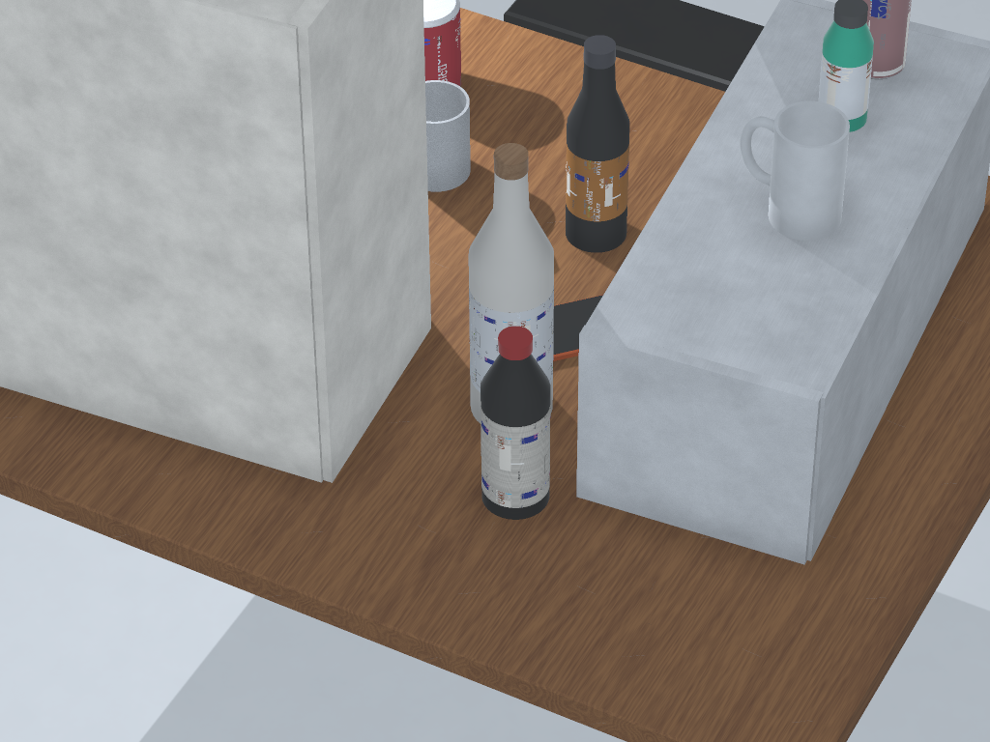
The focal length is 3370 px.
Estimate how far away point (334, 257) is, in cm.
288.8
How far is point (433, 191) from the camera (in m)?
3.335
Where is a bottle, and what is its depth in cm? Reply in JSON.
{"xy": [515, 430], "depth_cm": 292.8}
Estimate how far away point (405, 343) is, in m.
3.130
